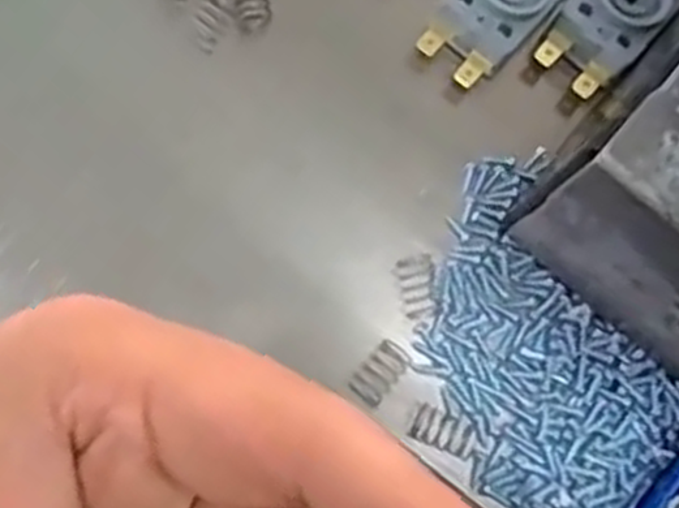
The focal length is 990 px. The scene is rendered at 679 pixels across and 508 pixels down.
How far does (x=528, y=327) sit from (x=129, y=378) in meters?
0.16

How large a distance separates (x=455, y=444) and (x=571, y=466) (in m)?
0.03

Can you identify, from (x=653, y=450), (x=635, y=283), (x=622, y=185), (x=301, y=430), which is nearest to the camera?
(x=301, y=430)

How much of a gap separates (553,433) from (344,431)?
147 mm

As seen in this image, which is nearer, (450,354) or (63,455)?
(63,455)

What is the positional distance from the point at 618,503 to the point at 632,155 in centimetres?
10.7

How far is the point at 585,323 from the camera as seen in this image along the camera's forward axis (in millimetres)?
286

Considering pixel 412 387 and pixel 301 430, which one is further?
pixel 412 387

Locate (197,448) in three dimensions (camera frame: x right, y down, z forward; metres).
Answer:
(-0.021, 0.029, 0.147)

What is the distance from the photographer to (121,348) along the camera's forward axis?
149mm

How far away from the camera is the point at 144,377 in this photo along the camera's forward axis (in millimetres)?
146

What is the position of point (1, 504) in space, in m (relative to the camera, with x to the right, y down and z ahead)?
(-0.050, 0.037, 0.146)

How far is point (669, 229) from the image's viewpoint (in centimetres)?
22.1

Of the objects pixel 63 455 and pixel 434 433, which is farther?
pixel 434 433

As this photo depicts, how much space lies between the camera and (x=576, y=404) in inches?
11.06

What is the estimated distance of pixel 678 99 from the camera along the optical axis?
0.22 meters

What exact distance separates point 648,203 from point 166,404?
0.12 metres

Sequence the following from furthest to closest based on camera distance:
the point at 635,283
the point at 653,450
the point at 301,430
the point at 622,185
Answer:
1. the point at 653,450
2. the point at 635,283
3. the point at 622,185
4. the point at 301,430

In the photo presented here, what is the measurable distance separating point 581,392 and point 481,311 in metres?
0.04

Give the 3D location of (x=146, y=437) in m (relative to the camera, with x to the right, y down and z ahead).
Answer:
(-0.028, 0.027, 0.147)

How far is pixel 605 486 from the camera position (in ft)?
0.91

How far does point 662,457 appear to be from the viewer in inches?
11.00

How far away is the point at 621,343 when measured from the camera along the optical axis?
0.28m
